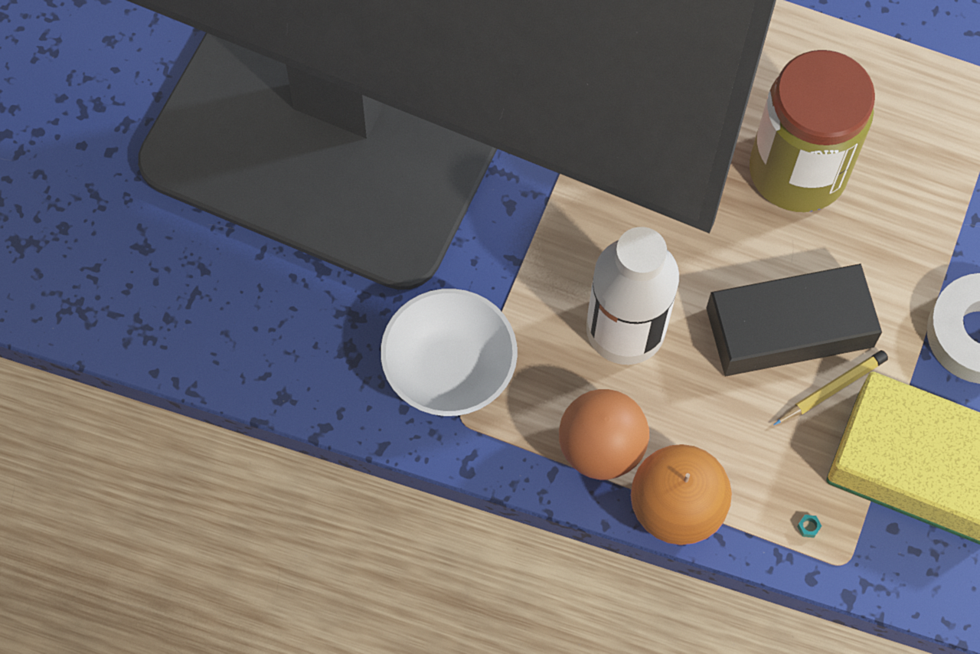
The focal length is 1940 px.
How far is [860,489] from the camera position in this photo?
1.221 meters

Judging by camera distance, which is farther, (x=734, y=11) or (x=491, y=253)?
(x=491, y=253)

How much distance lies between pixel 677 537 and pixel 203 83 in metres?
0.452

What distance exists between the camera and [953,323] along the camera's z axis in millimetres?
1259

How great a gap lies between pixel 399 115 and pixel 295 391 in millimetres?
208

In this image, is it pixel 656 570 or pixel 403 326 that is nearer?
pixel 403 326

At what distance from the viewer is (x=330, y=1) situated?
45.03 inches

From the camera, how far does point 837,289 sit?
1.255 meters

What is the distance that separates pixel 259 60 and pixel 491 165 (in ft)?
0.580

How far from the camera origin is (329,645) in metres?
2.083

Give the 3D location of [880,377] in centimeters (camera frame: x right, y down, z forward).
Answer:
(24.6, 3.2, 122.5)

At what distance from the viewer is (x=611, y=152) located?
1162 millimetres

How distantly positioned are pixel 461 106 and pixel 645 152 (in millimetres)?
123

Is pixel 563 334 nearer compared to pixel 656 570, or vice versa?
pixel 563 334

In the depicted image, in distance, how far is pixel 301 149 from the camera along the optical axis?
1.313 meters

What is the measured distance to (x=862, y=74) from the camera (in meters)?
1.223

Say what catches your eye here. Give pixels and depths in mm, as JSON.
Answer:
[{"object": "jar", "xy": [812, 130], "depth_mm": 1207}, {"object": "bowl", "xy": [449, 352], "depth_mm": 1263}]

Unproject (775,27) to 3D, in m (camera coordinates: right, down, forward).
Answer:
(0.200, -0.210, 1.363)
